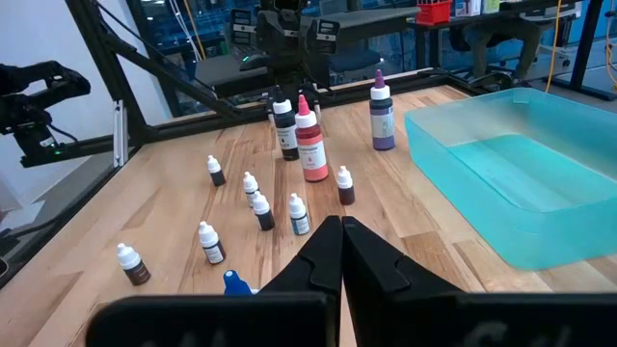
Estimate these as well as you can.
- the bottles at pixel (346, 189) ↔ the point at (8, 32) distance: 283.1 centimeters
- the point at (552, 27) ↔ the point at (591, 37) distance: 33.1 centimeters
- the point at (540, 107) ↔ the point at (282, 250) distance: 38.6 centimeters
